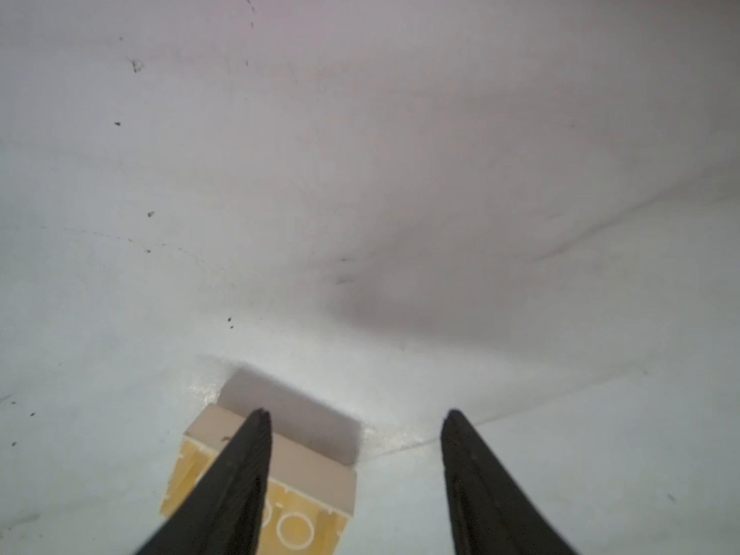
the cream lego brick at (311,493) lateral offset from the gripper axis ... 1.6 centimeters left
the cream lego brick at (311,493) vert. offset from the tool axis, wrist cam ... 3.7 centimeters down
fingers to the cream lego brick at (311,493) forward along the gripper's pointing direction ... 0.5 centimeters
